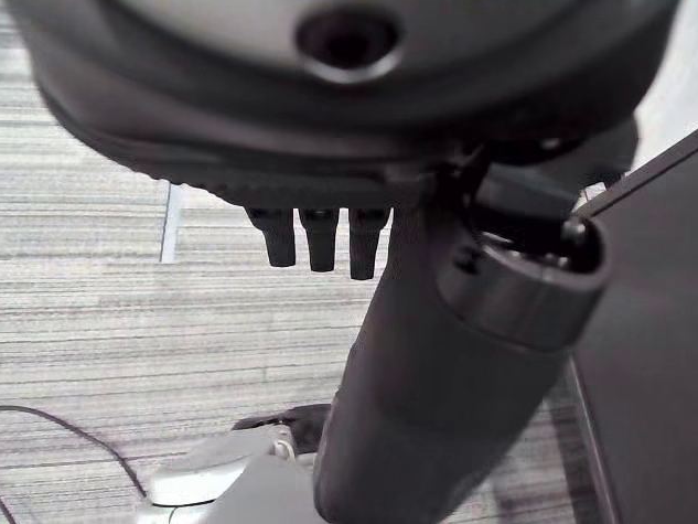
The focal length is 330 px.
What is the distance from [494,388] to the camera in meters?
0.07

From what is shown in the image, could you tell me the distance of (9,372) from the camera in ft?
1.81

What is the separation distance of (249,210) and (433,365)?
0.07m

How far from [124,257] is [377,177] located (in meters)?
0.74

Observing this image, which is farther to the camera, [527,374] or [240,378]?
[240,378]

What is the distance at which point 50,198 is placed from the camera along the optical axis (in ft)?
2.21

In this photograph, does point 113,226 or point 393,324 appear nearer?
point 393,324

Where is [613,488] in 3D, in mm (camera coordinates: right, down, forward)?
(304, 260, 371)

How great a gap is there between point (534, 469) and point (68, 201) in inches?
42.10

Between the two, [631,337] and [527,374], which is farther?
[631,337]

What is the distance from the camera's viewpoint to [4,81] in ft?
2.48

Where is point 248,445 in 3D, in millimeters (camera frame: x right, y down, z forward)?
(-110, 201, 360)

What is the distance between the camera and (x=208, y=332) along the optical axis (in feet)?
2.06

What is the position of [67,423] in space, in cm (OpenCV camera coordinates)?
(-46.5, 26.6, 54.1)

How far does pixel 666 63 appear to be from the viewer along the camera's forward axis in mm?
797

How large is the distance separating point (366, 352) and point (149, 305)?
66.2cm

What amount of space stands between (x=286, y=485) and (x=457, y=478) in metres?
0.20

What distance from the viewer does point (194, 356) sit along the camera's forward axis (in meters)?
0.61

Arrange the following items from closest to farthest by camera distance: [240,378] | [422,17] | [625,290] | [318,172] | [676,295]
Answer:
[422,17], [318,172], [676,295], [625,290], [240,378]

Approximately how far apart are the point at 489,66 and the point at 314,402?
0.64m

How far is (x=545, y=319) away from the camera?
0.188 feet

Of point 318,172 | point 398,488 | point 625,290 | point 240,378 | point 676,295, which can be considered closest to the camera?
point 318,172

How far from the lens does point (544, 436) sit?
667mm
